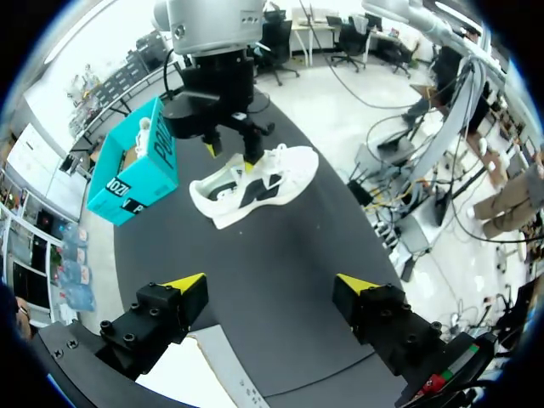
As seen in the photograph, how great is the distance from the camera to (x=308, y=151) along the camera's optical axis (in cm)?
39.4

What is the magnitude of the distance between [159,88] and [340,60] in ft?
10.331

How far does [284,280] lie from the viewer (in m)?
0.336

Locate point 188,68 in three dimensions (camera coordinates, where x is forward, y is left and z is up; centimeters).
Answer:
(14.3, 9.7, 16.2)

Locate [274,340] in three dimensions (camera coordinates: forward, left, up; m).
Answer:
(0.285, -0.005, -0.260)

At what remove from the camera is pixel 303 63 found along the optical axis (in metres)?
2.300

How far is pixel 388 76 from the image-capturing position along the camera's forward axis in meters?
2.060

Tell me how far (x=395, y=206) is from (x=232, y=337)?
1128mm

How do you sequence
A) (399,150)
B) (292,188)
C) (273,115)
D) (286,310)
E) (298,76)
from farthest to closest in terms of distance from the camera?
(298,76)
(399,150)
(273,115)
(292,188)
(286,310)

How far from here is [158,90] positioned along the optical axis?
2.091 meters

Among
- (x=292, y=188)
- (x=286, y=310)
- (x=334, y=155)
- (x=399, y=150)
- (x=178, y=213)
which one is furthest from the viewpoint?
(x=334, y=155)

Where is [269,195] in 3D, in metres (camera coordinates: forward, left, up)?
(0.371, 0.005, 0.028)

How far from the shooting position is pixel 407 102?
170.0cm

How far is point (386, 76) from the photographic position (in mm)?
2072

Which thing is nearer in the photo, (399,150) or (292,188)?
(292,188)

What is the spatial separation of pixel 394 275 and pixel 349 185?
2.941ft

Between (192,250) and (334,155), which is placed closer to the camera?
(192,250)

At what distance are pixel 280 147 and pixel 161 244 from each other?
0.382 metres

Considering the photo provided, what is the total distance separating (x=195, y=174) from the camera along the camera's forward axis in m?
0.478

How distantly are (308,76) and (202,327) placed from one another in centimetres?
284.1

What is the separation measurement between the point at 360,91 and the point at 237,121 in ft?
8.234

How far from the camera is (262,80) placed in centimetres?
207.8
